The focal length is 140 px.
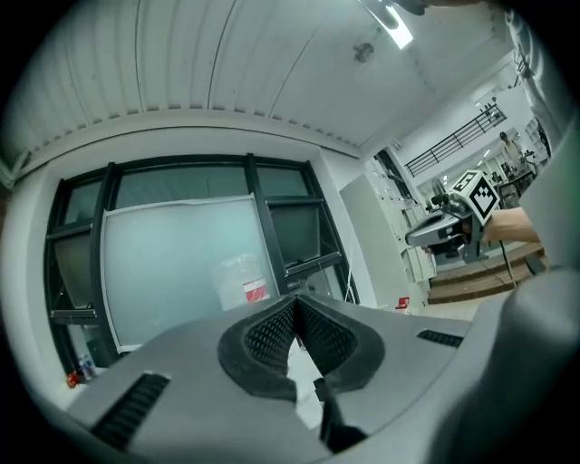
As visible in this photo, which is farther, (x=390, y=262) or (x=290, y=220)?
(x=290, y=220)

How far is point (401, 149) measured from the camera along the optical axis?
511.3 cm

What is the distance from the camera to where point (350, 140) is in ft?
6.883

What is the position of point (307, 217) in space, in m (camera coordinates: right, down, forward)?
(0.230, -0.173, 1.812)

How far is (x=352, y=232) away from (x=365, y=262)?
0.382m

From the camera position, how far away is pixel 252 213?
1.407 m

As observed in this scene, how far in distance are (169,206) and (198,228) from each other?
0.370 m

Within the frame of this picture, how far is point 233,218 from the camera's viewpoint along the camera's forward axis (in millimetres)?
1290

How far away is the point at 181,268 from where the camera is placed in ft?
3.079

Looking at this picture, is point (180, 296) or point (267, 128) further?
point (267, 128)

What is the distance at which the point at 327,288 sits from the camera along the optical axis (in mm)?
1757

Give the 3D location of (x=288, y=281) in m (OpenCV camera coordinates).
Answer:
(-0.017, 0.496, 1.268)

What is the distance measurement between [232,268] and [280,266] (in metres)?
0.681

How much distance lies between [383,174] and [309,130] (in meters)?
2.388

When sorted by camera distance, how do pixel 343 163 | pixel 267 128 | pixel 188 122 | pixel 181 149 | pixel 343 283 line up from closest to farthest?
pixel 188 122 < pixel 181 149 < pixel 267 128 < pixel 343 283 < pixel 343 163

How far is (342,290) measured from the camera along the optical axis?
5.638 feet

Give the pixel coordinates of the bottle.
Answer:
(85,367)

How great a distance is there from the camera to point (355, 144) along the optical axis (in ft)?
7.367
